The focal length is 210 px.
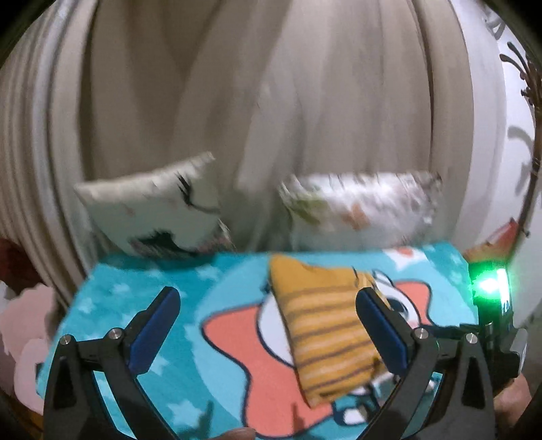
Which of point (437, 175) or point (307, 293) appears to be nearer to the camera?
point (307, 293)

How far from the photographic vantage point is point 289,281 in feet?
1.26

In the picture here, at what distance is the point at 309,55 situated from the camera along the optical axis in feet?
1.10

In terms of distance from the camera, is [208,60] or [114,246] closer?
[208,60]

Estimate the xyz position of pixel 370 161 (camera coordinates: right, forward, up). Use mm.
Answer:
(257, 462, 162)

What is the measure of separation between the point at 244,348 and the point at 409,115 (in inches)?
25.80

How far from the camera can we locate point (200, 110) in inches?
15.01

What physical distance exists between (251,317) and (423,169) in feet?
1.95

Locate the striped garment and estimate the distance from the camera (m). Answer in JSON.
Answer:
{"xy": [325, 328], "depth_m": 0.286}

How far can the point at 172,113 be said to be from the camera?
1.225 feet

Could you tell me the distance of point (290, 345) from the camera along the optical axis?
12.37 inches

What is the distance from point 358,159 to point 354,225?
164 mm

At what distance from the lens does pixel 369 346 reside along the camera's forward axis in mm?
251

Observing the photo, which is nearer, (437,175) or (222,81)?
(222,81)

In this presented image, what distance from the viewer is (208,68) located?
0.33 m

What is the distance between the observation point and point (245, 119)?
407mm

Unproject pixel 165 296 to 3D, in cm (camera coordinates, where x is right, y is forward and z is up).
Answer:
(-5.5, 9.8, -3.8)

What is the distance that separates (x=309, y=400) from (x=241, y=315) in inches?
8.14
